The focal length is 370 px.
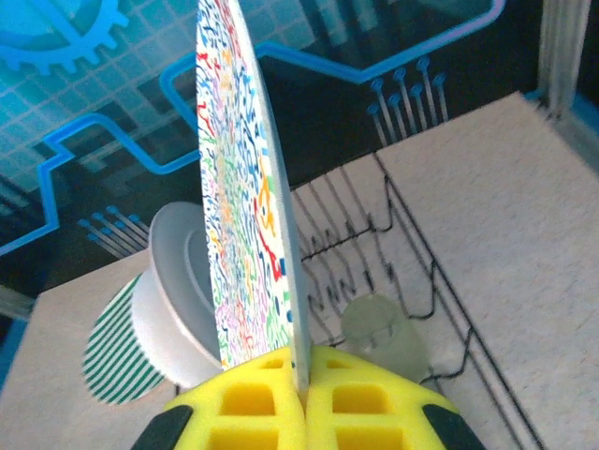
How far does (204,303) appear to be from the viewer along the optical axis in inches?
14.73

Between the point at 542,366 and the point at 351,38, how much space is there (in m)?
0.470

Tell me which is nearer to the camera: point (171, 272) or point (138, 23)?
point (171, 272)

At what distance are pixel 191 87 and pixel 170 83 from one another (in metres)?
0.029

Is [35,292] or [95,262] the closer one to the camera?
[95,262]

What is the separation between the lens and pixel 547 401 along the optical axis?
1.199 ft

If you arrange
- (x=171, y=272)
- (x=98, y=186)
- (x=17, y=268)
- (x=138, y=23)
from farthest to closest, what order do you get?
(x=17, y=268) > (x=98, y=186) > (x=138, y=23) > (x=171, y=272)

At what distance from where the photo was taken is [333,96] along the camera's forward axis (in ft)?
1.894

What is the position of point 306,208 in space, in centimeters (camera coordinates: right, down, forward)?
(1.0, -3.6, 66.0)

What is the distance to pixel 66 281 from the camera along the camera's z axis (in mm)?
860

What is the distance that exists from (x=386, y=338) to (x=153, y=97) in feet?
1.552

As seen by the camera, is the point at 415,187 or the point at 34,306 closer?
the point at 415,187

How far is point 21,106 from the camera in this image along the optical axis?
53.5 cm

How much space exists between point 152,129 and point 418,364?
0.515m

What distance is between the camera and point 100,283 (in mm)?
798

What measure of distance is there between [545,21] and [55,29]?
66.4 cm

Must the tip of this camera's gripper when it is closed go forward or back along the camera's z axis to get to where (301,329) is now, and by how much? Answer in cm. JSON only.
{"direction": "back", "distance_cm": 2.2}

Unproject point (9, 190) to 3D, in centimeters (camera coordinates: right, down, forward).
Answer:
(-51.9, -6.7, 64.6)

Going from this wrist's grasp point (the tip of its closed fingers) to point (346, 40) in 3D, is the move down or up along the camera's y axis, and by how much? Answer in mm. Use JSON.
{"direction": "up", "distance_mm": 300}

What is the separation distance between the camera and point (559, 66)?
0.540 meters

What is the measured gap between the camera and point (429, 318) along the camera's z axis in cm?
46.2

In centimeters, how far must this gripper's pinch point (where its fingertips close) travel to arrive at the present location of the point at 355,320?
27.3

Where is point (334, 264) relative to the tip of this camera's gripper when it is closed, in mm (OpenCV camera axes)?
(51, 21, 474)

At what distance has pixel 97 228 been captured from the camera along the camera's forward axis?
0.739 metres

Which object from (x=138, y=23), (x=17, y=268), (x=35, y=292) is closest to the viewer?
(x=138, y=23)

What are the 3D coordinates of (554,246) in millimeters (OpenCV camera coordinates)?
(311, 21, 445)

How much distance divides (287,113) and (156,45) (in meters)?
0.211
